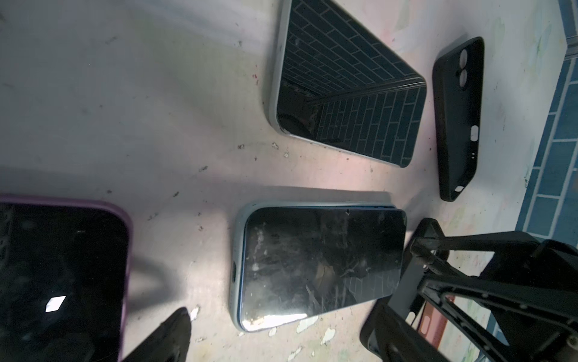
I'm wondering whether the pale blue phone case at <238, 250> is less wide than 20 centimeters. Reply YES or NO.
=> YES
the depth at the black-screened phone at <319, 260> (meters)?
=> 0.134 meters
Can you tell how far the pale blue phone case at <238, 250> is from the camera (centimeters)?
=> 11.0 centimeters
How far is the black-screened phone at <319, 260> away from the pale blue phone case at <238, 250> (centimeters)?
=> 5.5 centimeters
